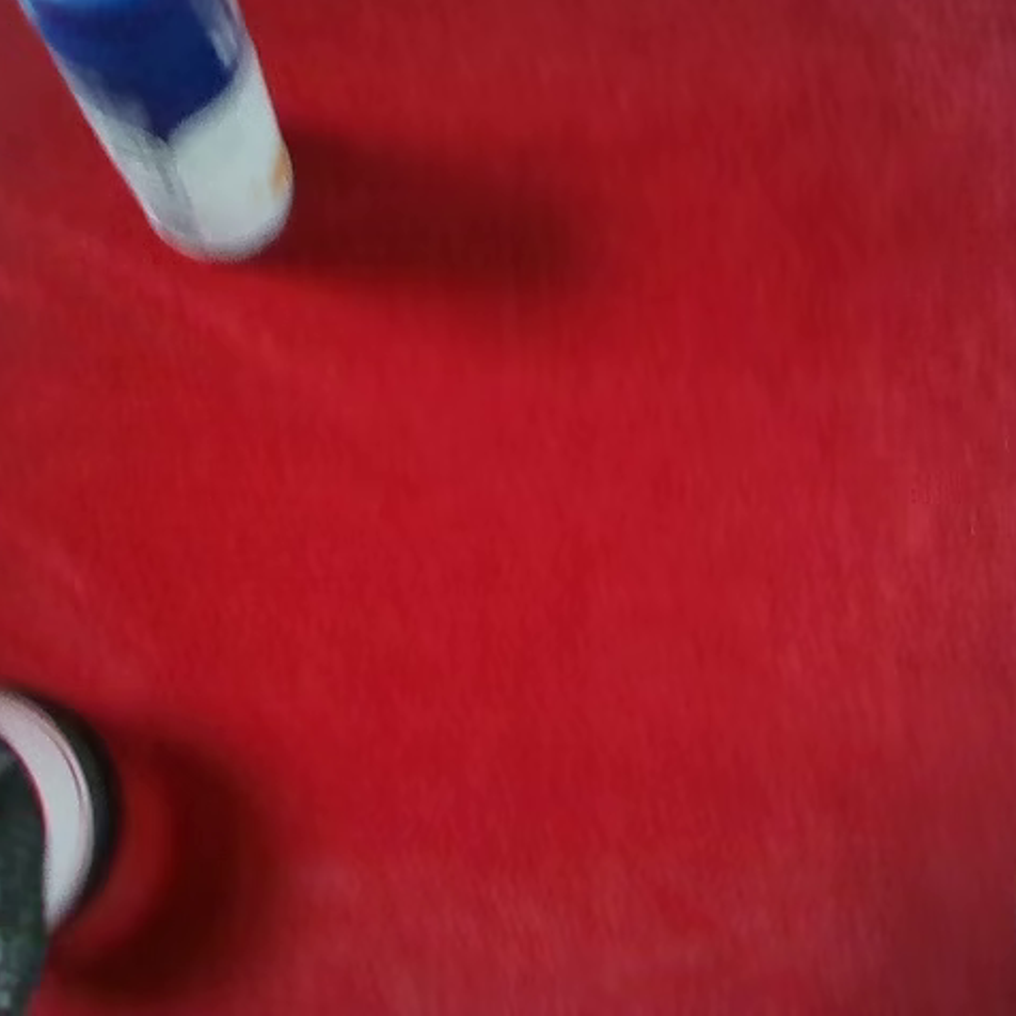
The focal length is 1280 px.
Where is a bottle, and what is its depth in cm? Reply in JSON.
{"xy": [159, 67], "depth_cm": 30.6}
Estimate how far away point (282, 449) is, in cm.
43.5
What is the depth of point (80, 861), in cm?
37.9
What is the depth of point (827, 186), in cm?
45.4
